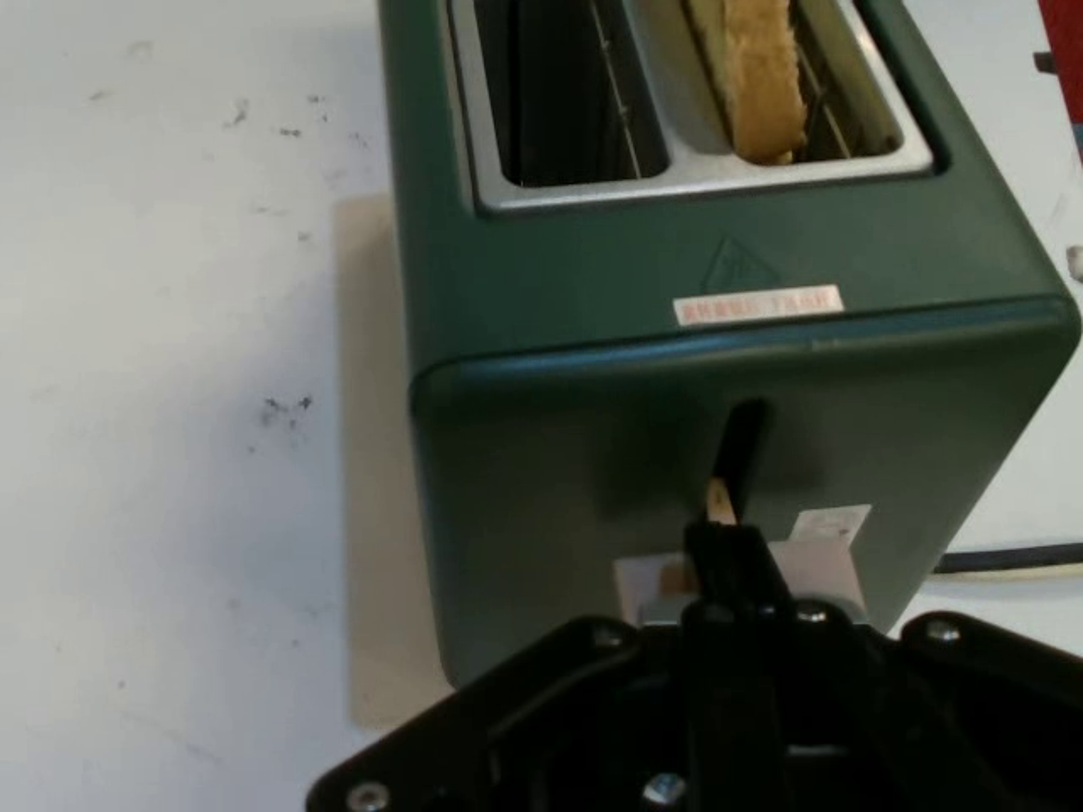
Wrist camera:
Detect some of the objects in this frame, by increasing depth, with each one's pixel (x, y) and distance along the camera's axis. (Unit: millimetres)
green toaster: [613, 312], 187 mm
bread slice: [748, 48], 197 mm
black power cord: [1029, 555], 345 mm

